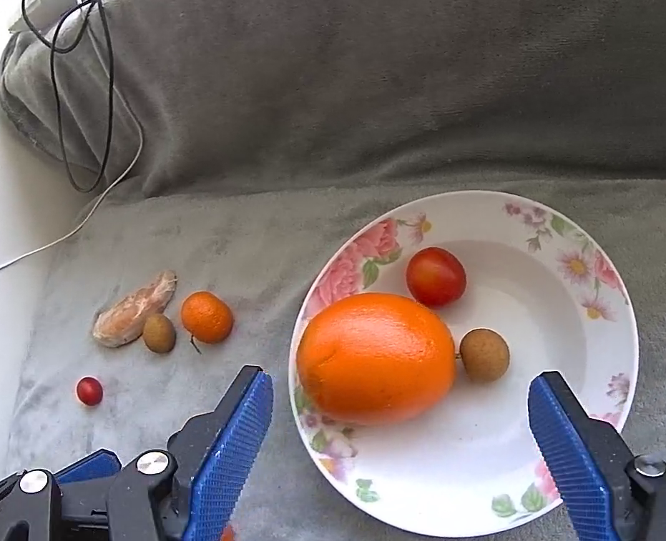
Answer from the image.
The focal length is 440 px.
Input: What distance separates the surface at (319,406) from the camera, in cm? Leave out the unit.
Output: 20.0
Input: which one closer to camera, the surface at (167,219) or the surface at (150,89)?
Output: surface at (150,89)
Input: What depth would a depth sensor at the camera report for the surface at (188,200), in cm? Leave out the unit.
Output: 38.8
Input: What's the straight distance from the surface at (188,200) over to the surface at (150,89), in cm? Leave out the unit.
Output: 11.1
